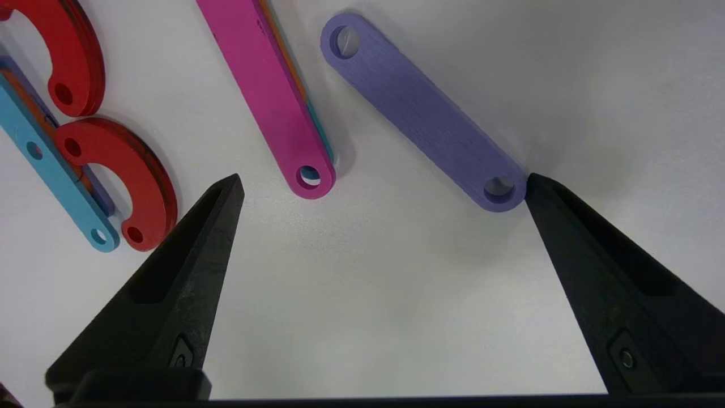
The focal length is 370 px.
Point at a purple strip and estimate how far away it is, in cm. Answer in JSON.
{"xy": [422, 114], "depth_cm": 12.3}
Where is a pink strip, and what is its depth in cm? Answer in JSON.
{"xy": [265, 91], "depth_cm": 12.9}
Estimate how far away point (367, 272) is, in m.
0.163
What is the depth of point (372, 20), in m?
0.120
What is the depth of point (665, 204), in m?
0.116
